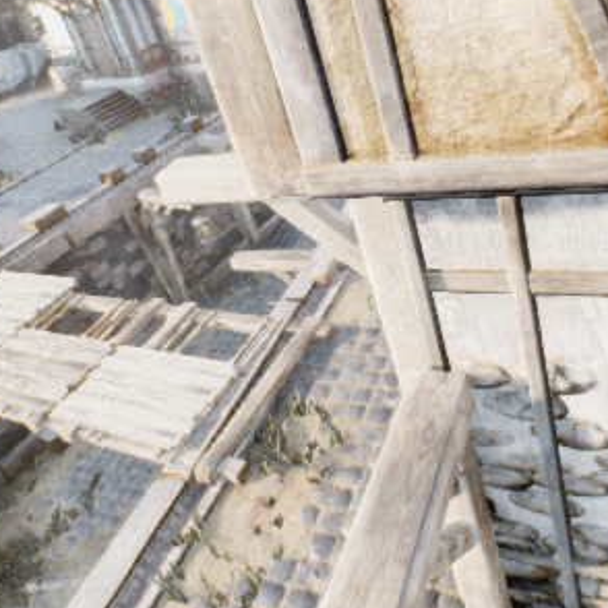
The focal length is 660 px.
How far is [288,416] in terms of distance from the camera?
24.3 ft

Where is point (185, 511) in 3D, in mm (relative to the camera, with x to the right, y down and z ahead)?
(-1132, 1941, 6882)

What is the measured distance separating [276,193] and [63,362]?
24.0ft

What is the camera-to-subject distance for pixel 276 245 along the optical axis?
17.5m

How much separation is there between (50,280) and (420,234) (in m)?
9.85

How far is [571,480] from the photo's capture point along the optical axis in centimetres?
325

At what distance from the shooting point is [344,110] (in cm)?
224

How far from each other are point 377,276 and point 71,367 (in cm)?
640

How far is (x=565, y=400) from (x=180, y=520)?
189 inches

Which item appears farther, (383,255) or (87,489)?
(87,489)

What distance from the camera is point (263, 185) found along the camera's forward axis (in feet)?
8.54

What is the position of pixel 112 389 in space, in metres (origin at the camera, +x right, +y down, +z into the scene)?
(-2.28, 0.96, 8.35)

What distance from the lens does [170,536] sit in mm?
6704

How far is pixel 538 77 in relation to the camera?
6.20ft

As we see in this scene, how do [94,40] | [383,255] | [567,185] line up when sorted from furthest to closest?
[94,40]
[383,255]
[567,185]

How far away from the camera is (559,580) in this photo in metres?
3.77

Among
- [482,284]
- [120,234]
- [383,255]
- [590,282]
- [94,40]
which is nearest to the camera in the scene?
[590,282]

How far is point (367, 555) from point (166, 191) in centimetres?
237

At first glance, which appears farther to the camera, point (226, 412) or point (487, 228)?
point (226, 412)

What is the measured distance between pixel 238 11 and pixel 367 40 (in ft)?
1.59

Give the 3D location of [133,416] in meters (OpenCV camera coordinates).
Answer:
(-1.91, 1.20, 7.89)

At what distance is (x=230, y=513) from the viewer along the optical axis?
6.73 meters

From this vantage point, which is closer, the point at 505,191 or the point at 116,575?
the point at 505,191
